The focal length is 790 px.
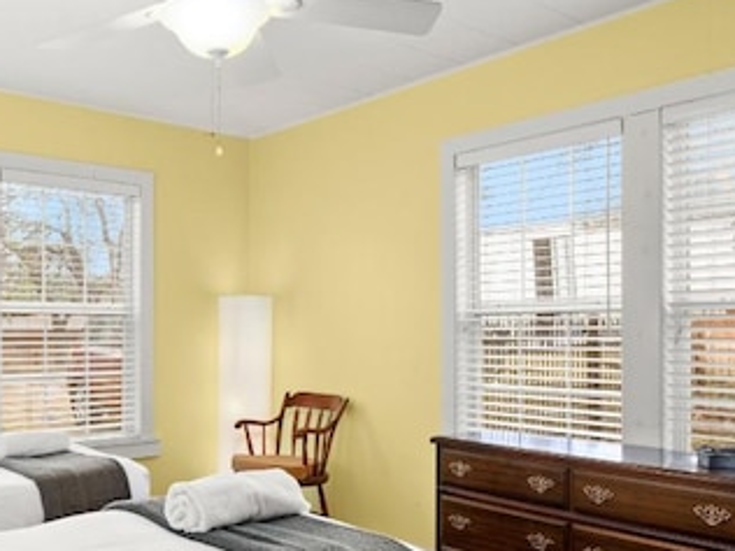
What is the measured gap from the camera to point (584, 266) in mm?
3750

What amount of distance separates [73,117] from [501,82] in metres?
2.46

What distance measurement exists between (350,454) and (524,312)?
145 centimetres

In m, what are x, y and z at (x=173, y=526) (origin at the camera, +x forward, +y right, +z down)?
(2.30, -0.59, 0.76)

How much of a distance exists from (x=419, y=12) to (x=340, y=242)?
250 centimetres

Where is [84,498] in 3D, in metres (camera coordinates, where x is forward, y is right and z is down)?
(3.30, -1.24, 0.98)

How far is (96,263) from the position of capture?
4.72 metres

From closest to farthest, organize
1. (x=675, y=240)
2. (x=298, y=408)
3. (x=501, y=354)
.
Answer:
(x=675, y=240) → (x=501, y=354) → (x=298, y=408)

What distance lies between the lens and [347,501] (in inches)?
186

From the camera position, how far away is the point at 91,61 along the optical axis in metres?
3.90

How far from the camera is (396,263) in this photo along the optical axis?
4.54 m

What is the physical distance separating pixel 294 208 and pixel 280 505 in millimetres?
2986

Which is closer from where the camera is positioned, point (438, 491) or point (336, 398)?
point (438, 491)

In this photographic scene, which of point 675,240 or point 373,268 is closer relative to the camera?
point 675,240

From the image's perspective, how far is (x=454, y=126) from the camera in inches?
168

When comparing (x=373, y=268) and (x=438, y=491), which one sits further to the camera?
(x=373, y=268)

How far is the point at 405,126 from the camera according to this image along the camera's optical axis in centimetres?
451

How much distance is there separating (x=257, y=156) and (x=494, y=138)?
6.49 ft

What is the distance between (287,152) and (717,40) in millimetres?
2671

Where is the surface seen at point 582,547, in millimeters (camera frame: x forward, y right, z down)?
(3042, 795, 1026)

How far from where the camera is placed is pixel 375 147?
468 cm

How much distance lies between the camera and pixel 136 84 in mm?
4279

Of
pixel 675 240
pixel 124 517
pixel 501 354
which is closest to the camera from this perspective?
pixel 124 517
